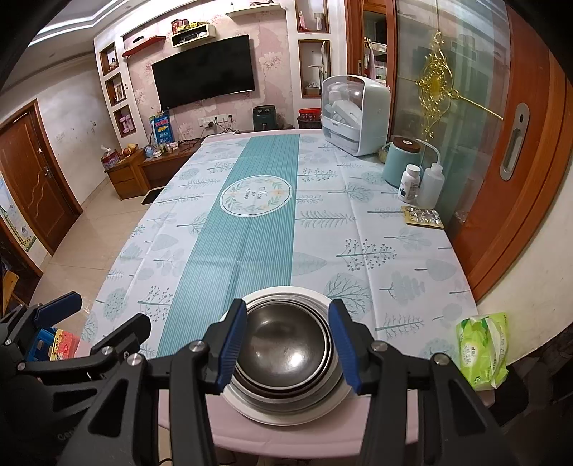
> What depth does the camera see the white cabinet-style appliance seen at (355, 115) at?
A. 119.8 inches
B. 25.7 inches
C. 55.5 inches
D. 258.8 inches
B
> How distant is pixel (252, 348) from the white cabinet-style appliance seen at (355, 115)?
A. 3.5 inches
B. 14.8 inches
C. 30.4 inches
D. 7.2 inches
C
> Which of these two is further from the camera: pixel (264, 148), pixel (203, 271)?
A. pixel (264, 148)
B. pixel (203, 271)
A
> Is pixel (387, 379) further away from the camera than pixel (348, 173)?
A. Yes
B. No
B
> Compute the norm of the vector from pixel (387, 379) to pixel (203, 271).
A. 10.6 inches
B. 16.7 inches
B
> Estimate the distance that separates pixel (306, 350) and pixel (264, 148).
A. 17.8 inches
B. 31.2 inches
C. 10.2 inches
B
> Need to know the nearer one: pixel (306, 350) or pixel (186, 104).
A. pixel (186, 104)
B. pixel (306, 350)
B
